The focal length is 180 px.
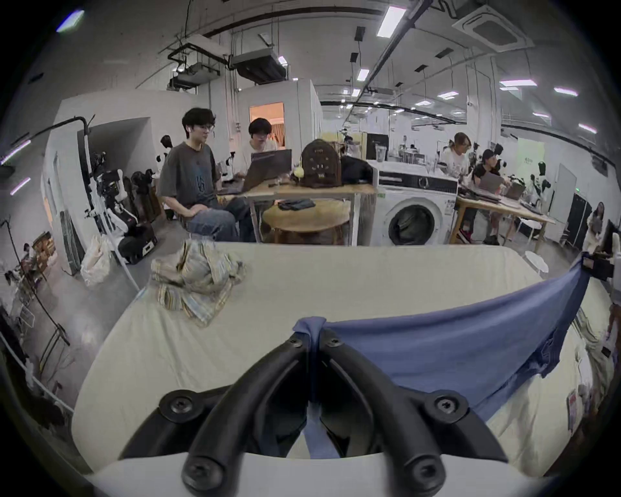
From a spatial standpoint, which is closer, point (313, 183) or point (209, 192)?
point (313, 183)

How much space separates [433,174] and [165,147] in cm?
371.5

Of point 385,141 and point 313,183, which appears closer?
point 313,183

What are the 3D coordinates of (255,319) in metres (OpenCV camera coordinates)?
(-0.155, 0.195, 0.474)

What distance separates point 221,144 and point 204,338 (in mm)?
5778

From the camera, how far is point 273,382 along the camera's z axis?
0.062 metres

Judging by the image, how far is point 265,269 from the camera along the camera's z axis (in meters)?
0.668

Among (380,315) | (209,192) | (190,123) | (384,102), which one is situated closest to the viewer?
(380,315)

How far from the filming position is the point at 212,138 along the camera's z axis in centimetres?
433.1

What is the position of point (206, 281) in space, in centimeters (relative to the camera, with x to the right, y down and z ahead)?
(-31.6, 9.8, 49.6)

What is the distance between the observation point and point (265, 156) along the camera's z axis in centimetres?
101.3

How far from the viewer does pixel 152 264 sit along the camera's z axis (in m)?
0.513

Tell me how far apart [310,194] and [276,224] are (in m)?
0.454

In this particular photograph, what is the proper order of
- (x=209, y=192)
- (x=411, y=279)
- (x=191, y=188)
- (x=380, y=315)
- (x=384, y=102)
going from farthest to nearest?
(x=384, y=102) > (x=209, y=192) > (x=191, y=188) > (x=411, y=279) > (x=380, y=315)

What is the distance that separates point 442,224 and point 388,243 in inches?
16.59

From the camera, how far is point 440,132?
486.6 cm

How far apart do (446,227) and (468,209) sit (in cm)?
96.2

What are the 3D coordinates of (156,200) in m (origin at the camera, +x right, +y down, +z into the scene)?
(-3.486, -1.094, 3.120)

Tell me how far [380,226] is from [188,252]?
106.2 centimetres

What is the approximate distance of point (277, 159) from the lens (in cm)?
117.4

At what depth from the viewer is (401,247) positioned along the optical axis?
774mm

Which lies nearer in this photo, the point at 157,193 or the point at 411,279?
the point at 411,279

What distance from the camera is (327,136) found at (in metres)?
5.668
